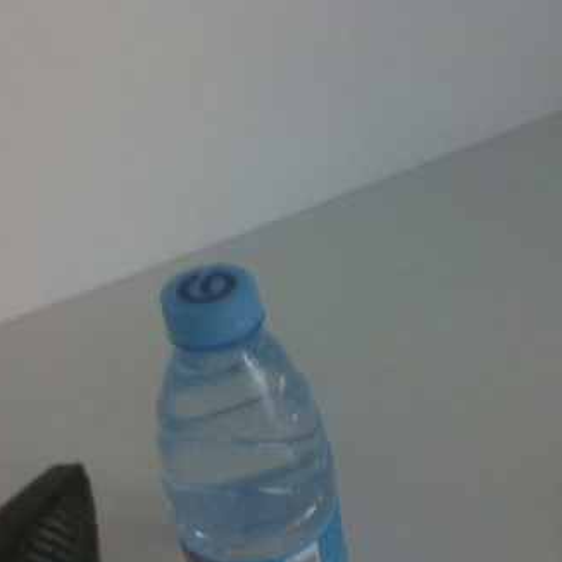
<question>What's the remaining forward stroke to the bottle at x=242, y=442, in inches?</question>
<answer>Looking down the gripper's axis, the fingertips are behind the bottle at x=242, y=442 by 5.0 in.</answer>
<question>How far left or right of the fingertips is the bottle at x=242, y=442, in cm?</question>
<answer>Measured sideways from the fingers, the position of the bottle at x=242, y=442 is 2.8 cm to the left.</answer>
